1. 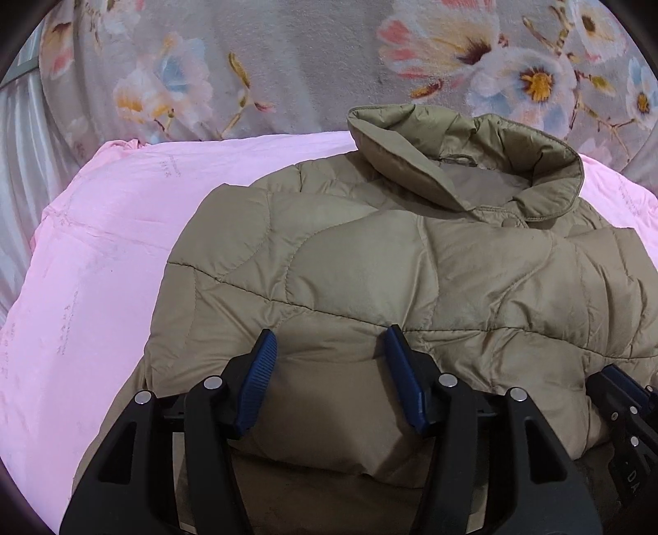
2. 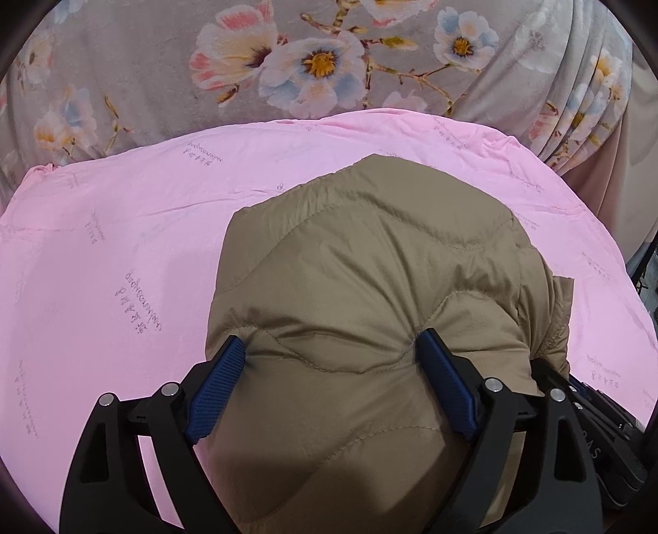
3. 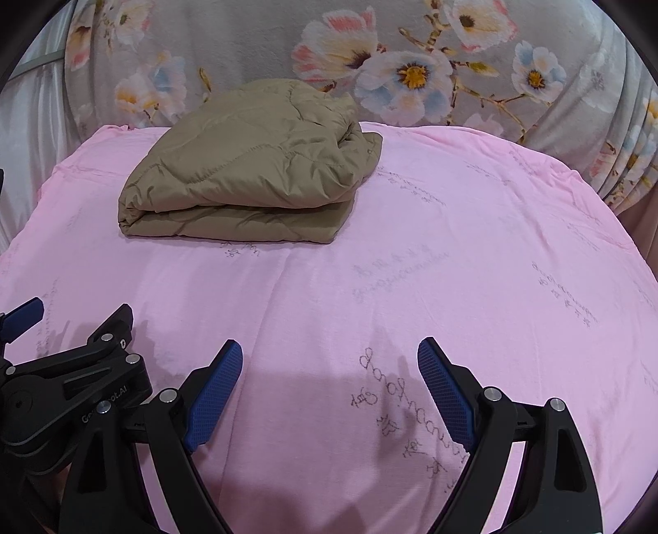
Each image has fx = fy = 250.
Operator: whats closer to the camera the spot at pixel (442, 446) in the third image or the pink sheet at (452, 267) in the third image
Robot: The spot at pixel (442, 446) in the third image.
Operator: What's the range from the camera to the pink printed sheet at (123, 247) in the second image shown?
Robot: 23.7 centimeters.
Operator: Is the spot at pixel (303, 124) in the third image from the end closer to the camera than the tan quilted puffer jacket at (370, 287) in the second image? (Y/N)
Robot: N.
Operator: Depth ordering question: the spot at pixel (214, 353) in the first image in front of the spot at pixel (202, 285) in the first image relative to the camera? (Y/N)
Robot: Y.
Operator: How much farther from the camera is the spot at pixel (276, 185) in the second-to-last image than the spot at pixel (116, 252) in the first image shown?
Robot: 9.1 centimeters.
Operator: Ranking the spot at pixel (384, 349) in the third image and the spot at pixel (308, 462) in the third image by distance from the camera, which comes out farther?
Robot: The spot at pixel (384, 349) in the third image.
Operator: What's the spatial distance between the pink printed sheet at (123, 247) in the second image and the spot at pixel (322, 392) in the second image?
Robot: 30.6 centimeters.
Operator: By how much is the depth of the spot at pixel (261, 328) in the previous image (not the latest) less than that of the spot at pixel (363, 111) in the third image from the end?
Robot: 8.6 centimeters.
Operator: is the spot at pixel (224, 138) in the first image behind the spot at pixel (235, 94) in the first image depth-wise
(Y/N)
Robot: Y.
